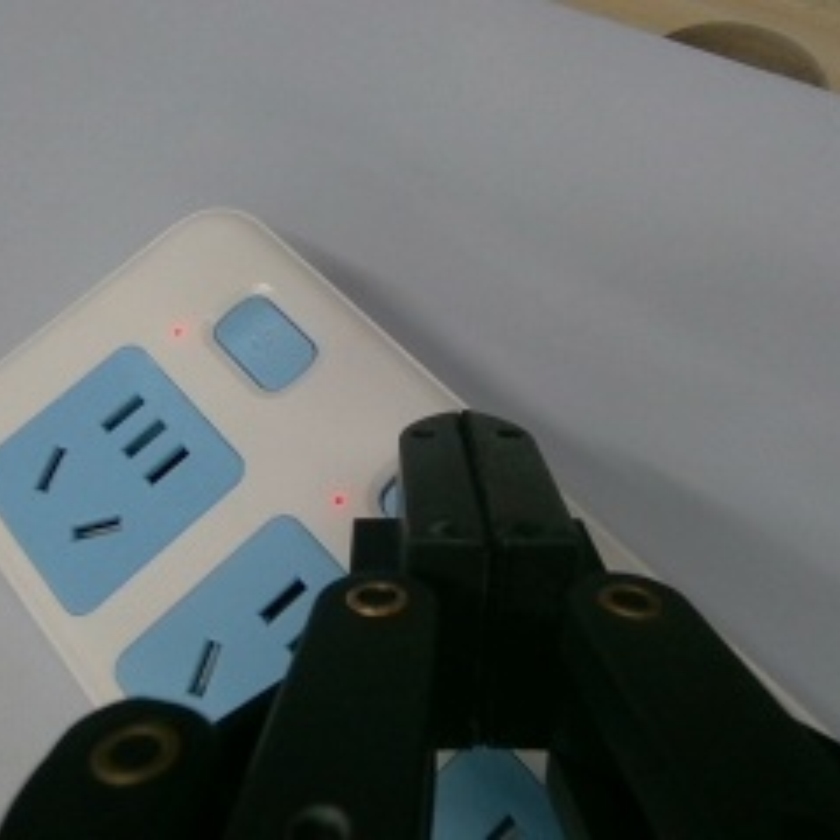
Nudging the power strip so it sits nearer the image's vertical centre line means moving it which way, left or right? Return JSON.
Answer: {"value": "right"}
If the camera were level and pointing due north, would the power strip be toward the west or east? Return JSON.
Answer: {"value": "west"}
